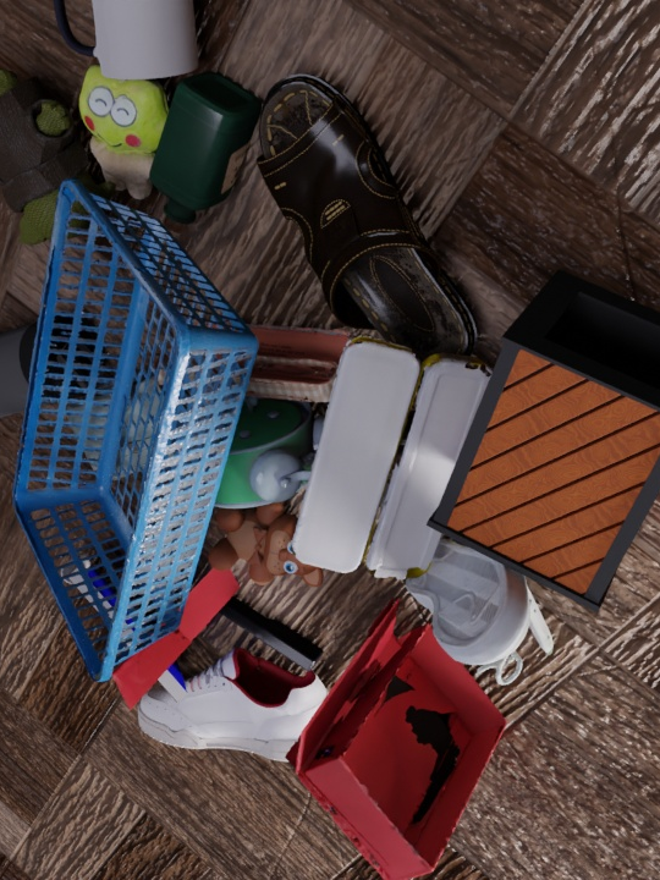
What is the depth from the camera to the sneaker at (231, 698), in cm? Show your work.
Edges: (147, 692), (314, 714)
True size parallel to the image plane: about 18.1 cm
Apparent size = sqrt((314 - 147)^2 + (714 - 692)^2) = 168 px
Focal length: about 1120 px
Depth = focal length * true size / apparent size = 1120 * 18.1 / 168 = 120.7 cm
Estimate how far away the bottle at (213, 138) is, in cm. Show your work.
Edges: (225, 75), (180, 223)
True size parallel to the image plane: about 12.8 cm
Apparent size = sqrt((225 - 180)^2 + (223 - 75)^2) = 155 px
Depth = focal length * true size / apparent size = 1120 * 12.8 / 155 = 92.5 cm
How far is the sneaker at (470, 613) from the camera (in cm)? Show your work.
Edges: (405, 580), (521, 644)
True size parallel to the image plane: about 10.9 cm
Apparent size = sqrt((521 - 405)^2 + (644 - 580)^2) = 132 px
Depth = focal length * true size / apparent size = 1120 * 10.9 / 132 = 92.5 cm
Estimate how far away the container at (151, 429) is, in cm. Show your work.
Edges: (164, 230), (88, 673)
True size parallel to the image plane: about 38.6 cm
Apparent size = sqrt((164 - 88)^2 + (673 - 230)^2) = 449 px
Depth = focal length * true size / apparent size = 1120 * 38.6 / 449 = 96.3 cm
